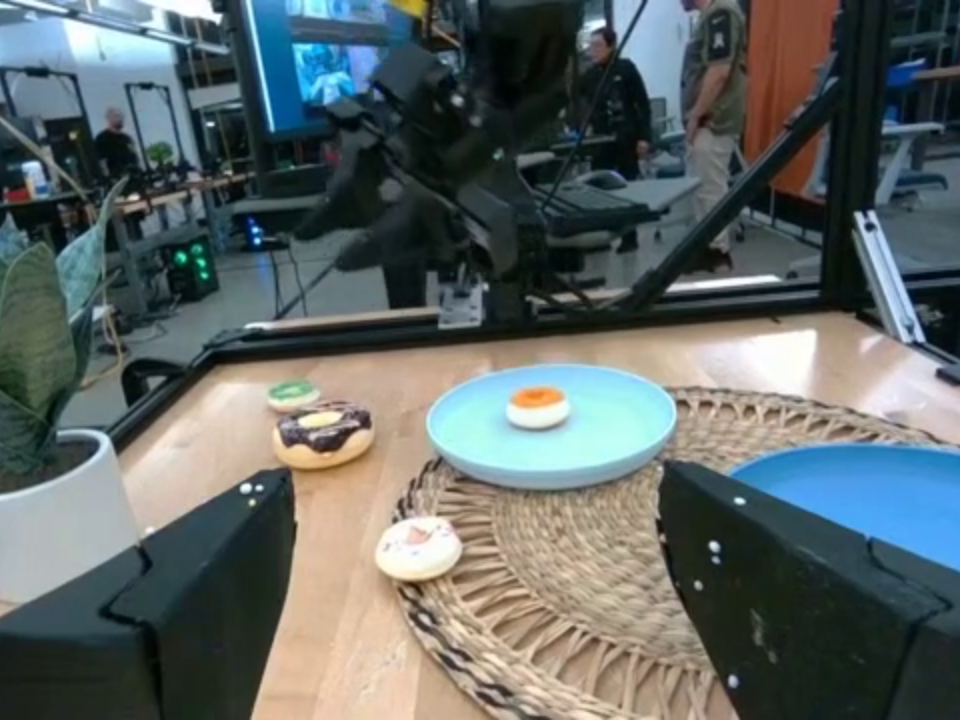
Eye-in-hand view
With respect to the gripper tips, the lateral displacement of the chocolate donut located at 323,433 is eight centimetres left.
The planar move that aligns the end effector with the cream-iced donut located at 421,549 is one centimetre left and sixteen centimetres down.
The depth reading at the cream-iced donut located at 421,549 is thirty-six centimetres.
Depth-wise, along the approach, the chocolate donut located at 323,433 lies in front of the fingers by thirty-six centimetres.
